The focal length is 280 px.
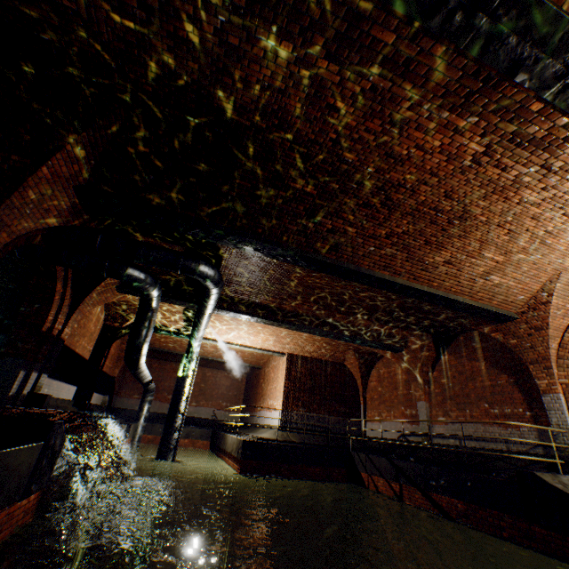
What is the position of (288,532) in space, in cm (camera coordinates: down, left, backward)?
(956, -15, -1095)

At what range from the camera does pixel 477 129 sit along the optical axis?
13.3ft

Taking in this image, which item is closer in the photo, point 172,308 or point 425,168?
point 425,168

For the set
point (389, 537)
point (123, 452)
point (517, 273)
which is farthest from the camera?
point (123, 452)

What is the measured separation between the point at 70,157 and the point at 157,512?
13410 mm

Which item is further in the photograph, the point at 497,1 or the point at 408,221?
the point at 408,221

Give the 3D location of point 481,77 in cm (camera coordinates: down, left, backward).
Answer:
(-245, -234, -338)

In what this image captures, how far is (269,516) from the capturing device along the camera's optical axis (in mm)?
10953

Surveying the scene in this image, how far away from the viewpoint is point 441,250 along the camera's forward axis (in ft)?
22.2

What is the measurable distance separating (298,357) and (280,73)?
14.4m

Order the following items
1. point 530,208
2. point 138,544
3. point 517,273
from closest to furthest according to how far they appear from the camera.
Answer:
point 530,208, point 517,273, point 138,544

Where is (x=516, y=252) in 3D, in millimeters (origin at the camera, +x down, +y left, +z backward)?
(-739, -5446, -6664)

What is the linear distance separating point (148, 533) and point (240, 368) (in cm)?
1299

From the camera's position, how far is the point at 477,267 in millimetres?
7191

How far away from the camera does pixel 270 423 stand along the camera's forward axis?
52.0ft

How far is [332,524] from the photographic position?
11.6 meters

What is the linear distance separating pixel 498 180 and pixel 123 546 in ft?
62.0

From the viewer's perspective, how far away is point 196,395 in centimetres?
2275

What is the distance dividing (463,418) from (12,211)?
14352 millimetres

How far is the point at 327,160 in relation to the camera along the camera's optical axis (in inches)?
196

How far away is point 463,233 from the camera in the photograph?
20.5ft

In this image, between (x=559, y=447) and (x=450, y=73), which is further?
(x=559, y=447)

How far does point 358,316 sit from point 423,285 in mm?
3622
